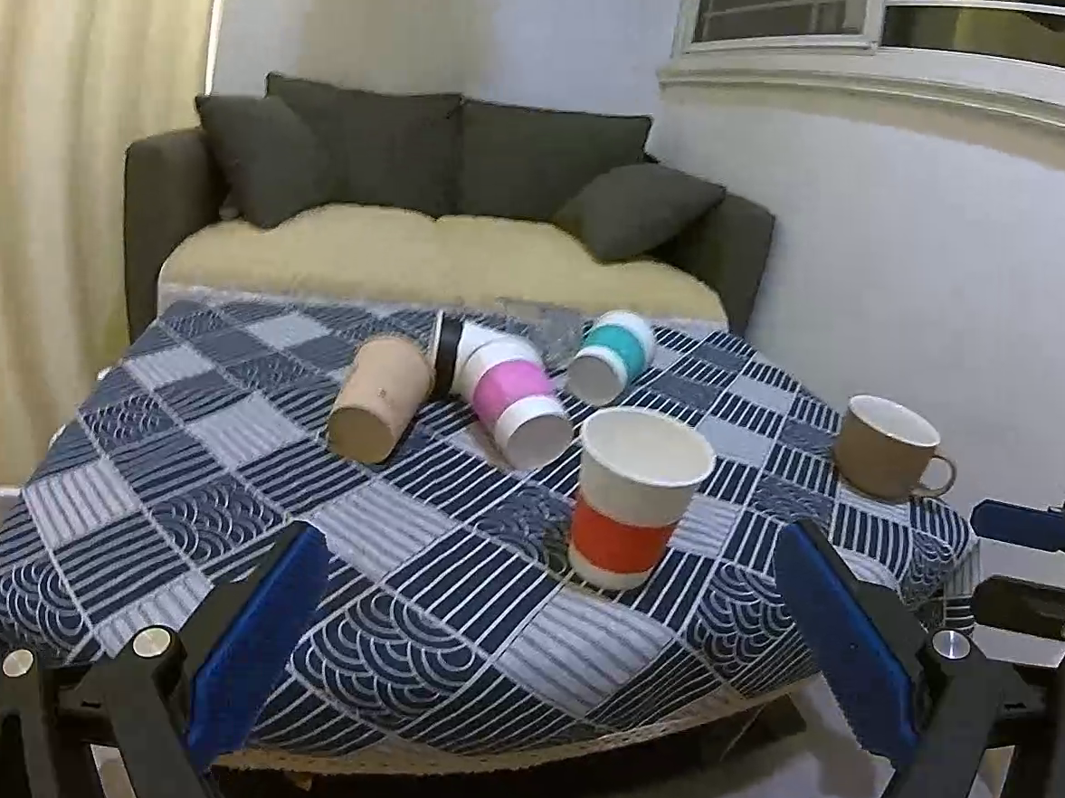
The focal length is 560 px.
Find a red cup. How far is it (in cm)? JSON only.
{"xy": [632, 499], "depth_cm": 27.4}
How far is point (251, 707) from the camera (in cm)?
7.2
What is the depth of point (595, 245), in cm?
117.1
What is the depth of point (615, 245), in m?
1.165
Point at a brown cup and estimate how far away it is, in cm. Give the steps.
Position in the image: (380, 399)
Opposite edges: (342, 383), (415, 415)
Size in pixels = √((415 - 342)² + (415 - 383)²) = 80 px
Actual size ≈ 5.8 cm
Depth = focal length × actual size / size in pixels = 560 × 5.8 / 80 = 40.6 cm
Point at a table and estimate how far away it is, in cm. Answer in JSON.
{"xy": [128, 543], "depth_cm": 24.7}
